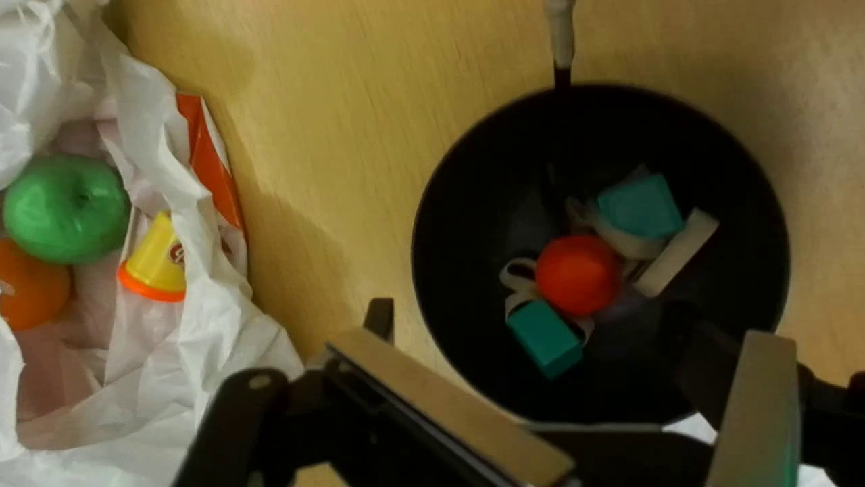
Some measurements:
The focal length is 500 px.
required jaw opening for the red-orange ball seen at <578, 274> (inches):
2
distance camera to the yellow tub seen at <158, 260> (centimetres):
35
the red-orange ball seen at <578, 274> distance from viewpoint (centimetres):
27
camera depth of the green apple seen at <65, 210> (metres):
0.34
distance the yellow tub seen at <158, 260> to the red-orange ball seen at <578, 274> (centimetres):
28
